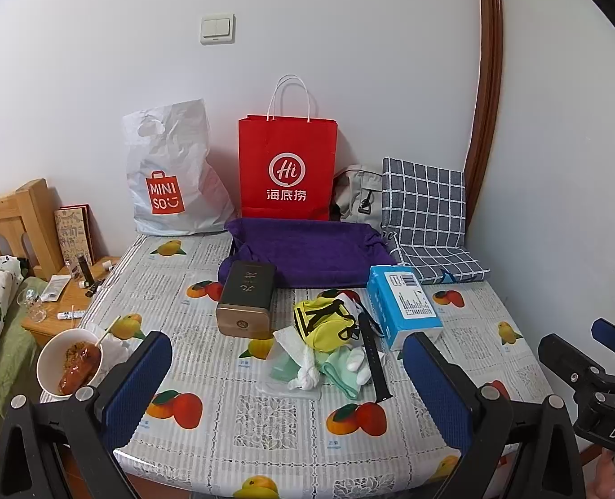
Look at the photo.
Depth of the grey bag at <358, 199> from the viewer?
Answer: Approximately 70.2 centimetres
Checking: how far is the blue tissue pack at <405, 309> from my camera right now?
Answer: Approximately 41.7 centimetres
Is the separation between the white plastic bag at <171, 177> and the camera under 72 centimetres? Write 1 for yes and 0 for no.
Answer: 1
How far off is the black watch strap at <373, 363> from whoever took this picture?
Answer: Approximately 36.2 centimetres
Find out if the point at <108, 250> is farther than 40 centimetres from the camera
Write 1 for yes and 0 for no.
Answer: 1
